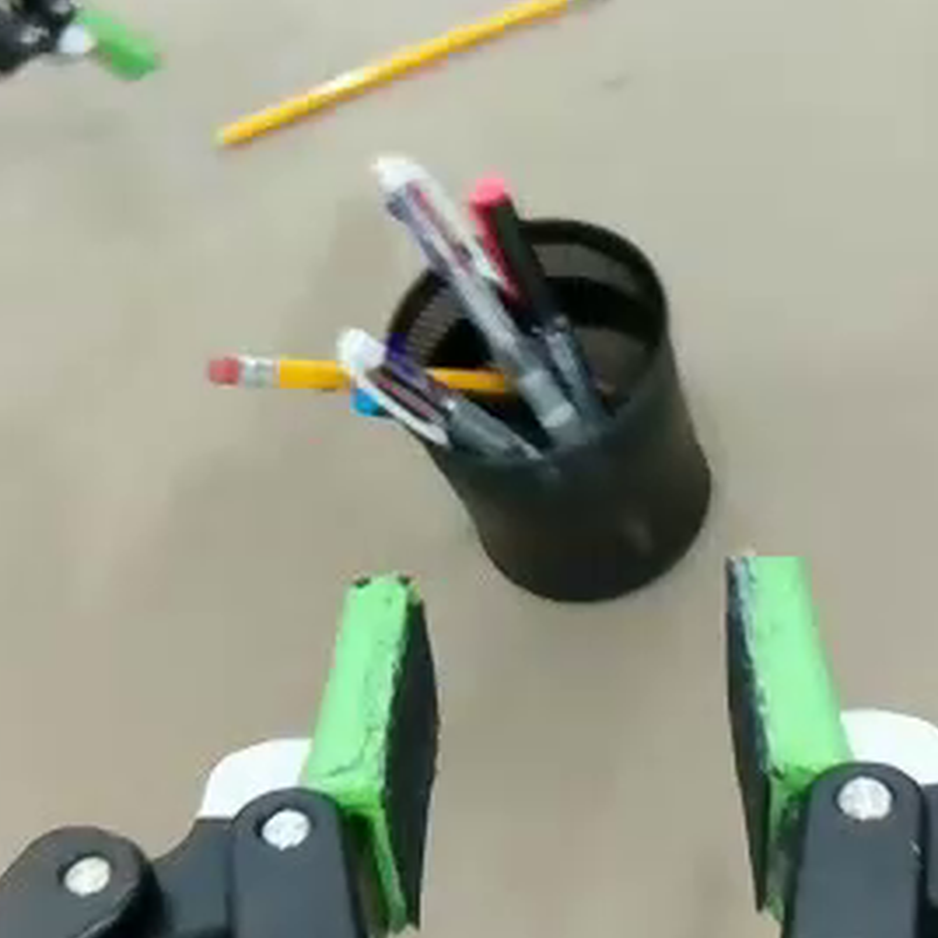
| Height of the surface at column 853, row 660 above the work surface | 0 mm |
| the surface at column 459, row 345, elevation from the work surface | 71 mm |
